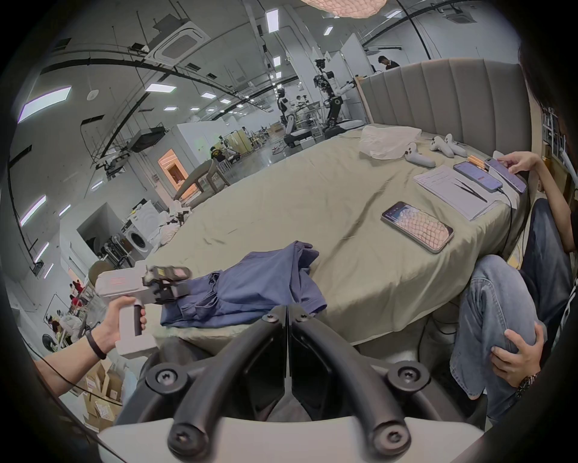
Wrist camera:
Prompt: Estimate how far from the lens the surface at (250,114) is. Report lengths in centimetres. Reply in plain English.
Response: In camera coordinates, the surface at (250,114) has a depth of 633.5 centimetres.

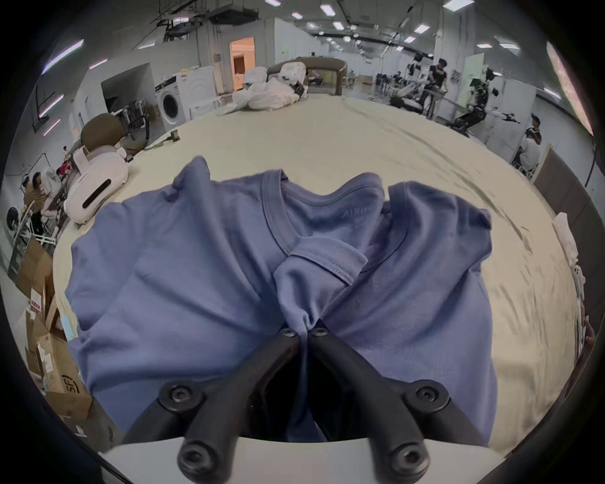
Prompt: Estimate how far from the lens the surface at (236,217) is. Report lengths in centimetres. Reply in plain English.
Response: In camera coordinates, the surface at (236,217) has a depth of 17.2 centimetres.

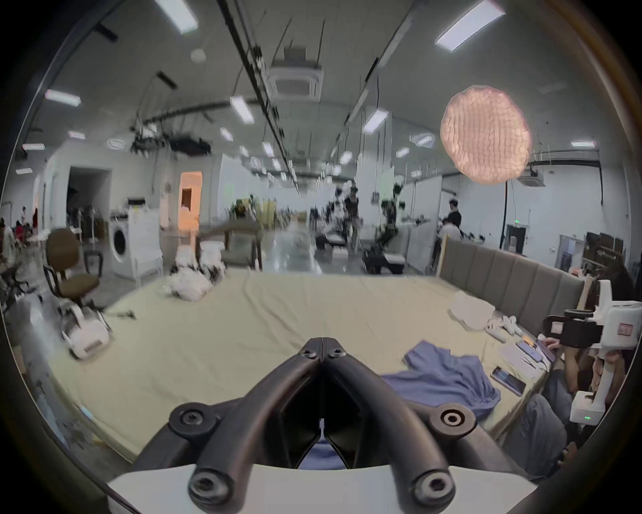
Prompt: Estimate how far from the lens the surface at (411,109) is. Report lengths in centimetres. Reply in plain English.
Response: In camera coordinates, the surface at (411,109) has a depth of 477.3 centimetres.

